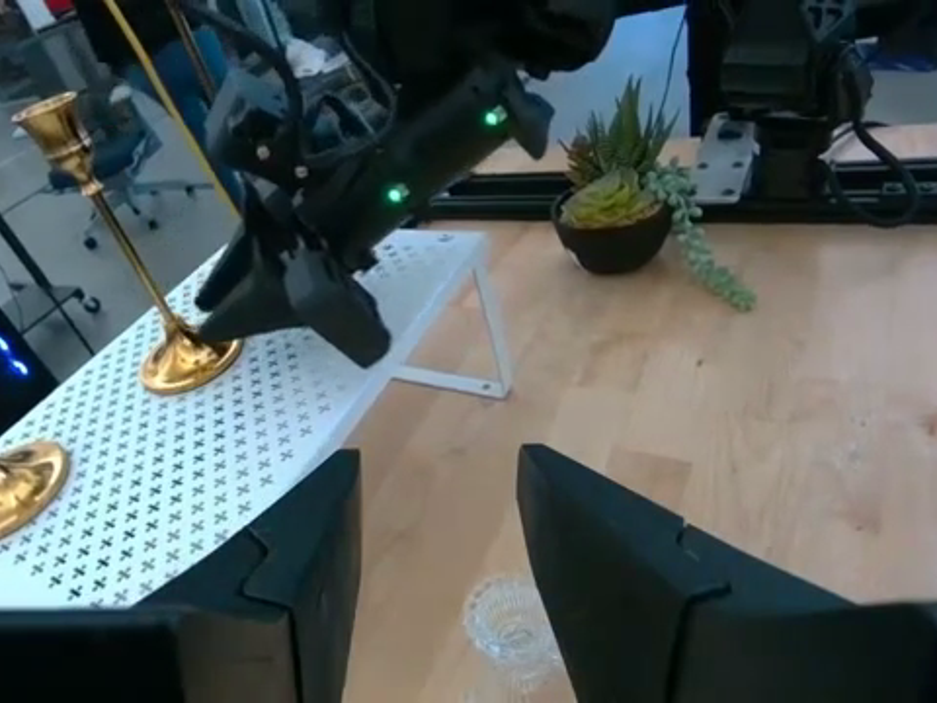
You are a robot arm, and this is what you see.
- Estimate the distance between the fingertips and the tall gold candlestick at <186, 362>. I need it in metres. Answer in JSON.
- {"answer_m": 0.287}
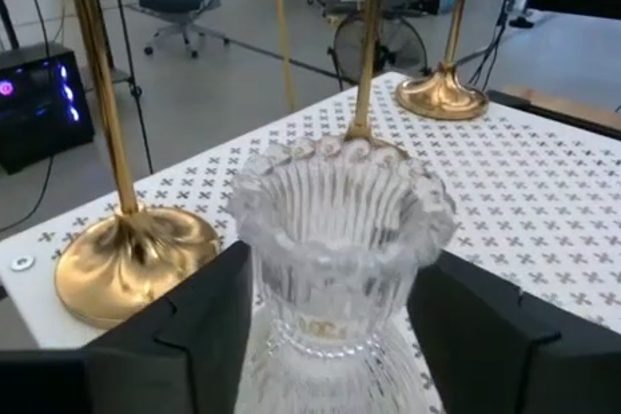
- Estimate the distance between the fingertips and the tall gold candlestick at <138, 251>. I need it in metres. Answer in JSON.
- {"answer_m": 0.086}
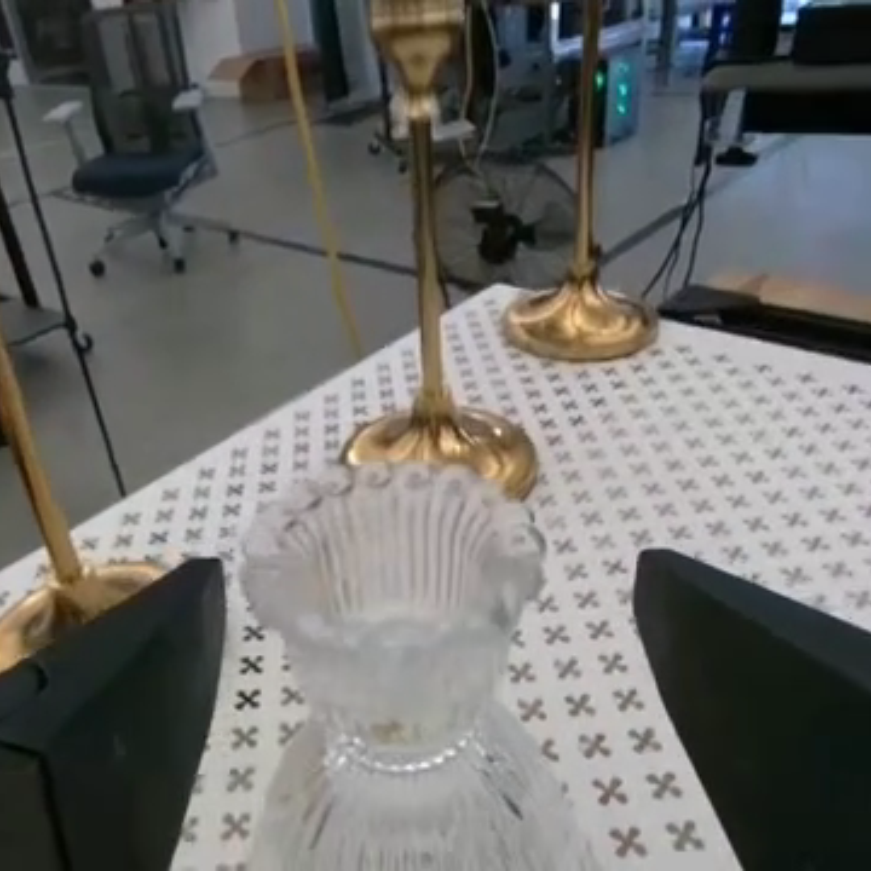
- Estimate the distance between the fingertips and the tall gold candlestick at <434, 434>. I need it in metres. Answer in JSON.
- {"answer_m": 0.145}
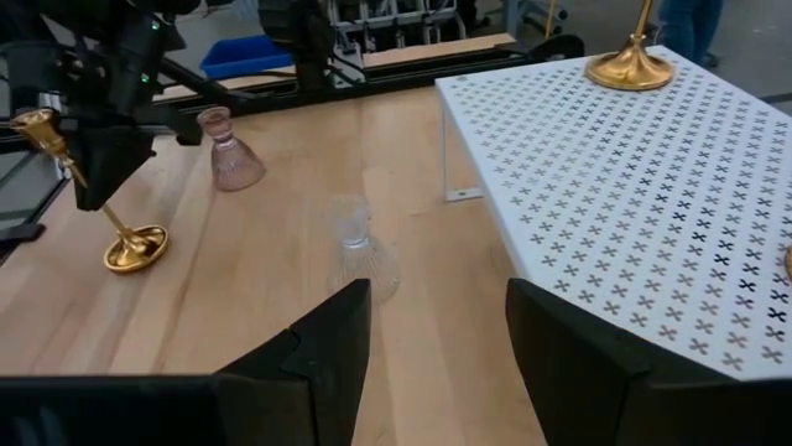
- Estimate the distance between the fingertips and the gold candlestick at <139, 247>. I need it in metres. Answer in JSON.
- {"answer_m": 0.433}
